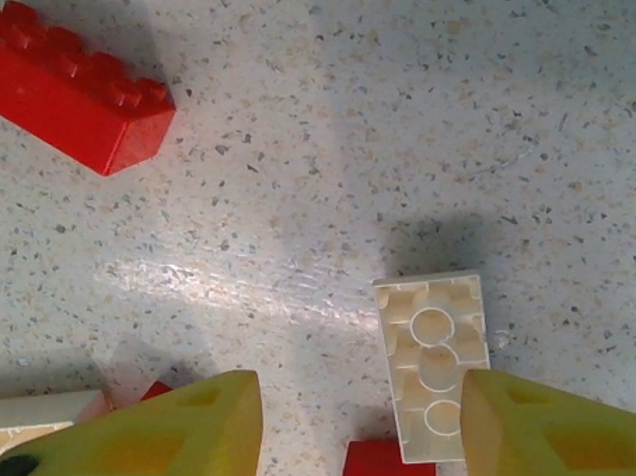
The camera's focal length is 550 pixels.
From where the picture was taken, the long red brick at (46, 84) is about 15 cm away.
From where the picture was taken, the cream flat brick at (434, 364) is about 17 cm away.
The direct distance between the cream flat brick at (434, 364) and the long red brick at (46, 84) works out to 14 cm.
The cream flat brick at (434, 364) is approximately 3 cm in width.
